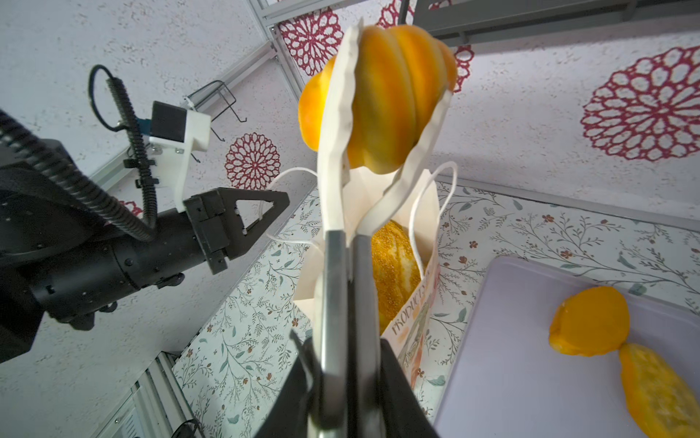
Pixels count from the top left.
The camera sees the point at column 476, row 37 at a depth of three hundred twenty-three millimetres.
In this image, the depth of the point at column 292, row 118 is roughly seven hundred seventy-five millimetres.
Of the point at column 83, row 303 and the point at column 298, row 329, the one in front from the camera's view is the point at column 83, row 303.
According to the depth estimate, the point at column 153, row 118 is two hundred thirteen millimetres from the camera.
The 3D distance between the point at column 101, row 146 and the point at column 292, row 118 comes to four hundred sixty millimetres.
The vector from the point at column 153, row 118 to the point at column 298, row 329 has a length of four hundred fifty-four millimetres.
